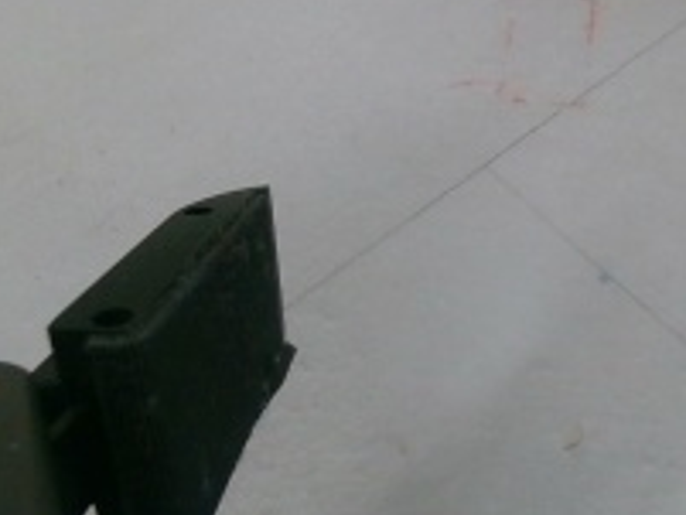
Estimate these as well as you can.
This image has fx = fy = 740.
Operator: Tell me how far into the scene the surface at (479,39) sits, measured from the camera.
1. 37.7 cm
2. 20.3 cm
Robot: 2
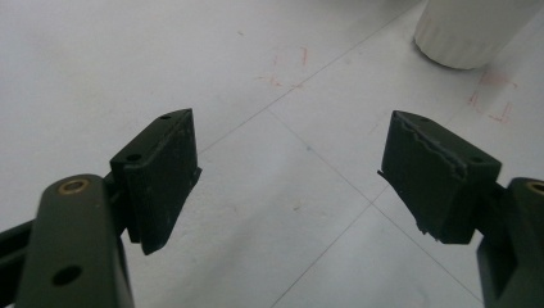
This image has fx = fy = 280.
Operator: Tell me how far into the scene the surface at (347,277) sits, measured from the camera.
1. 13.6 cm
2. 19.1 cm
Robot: 1
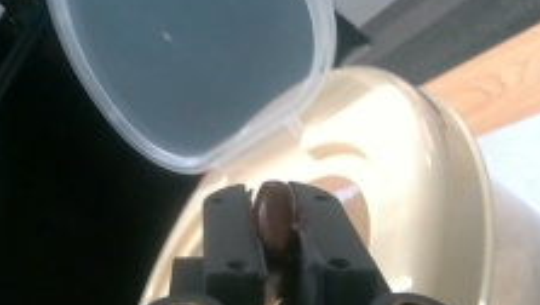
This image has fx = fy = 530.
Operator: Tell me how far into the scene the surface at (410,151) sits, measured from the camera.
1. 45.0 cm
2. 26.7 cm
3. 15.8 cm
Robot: 3
